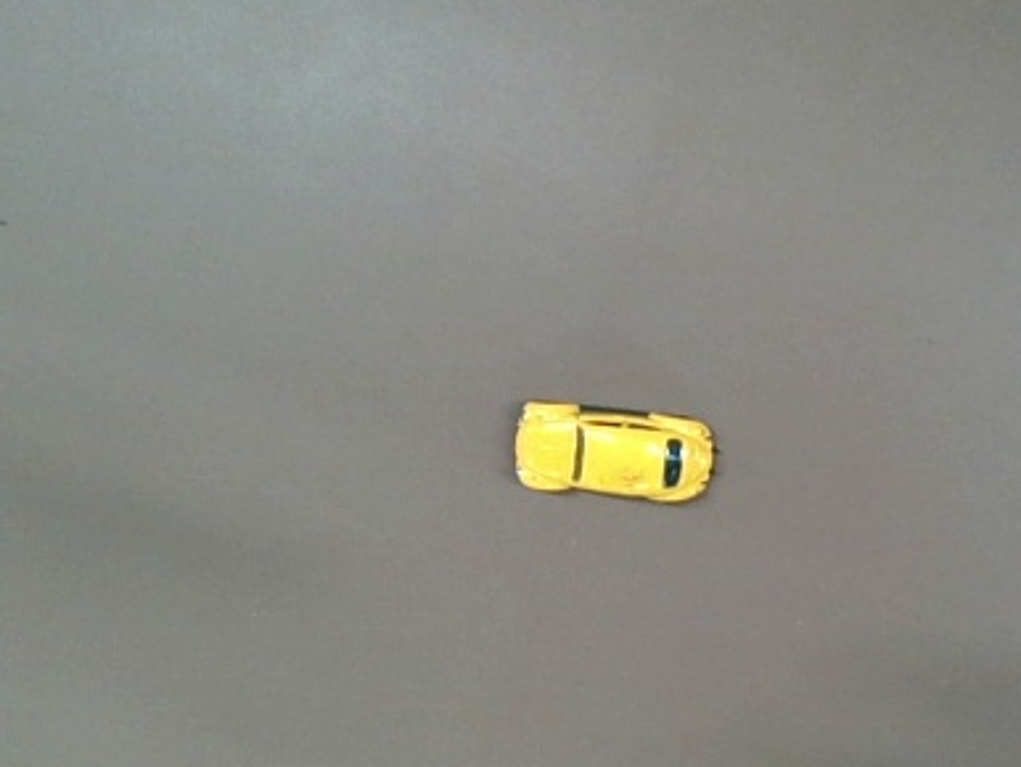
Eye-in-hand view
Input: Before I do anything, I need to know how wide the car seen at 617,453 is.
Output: ~4.3 centimeters
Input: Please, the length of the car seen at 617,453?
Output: ~10.8 centimeters
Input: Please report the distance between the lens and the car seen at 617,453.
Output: ~53.1 centimeters
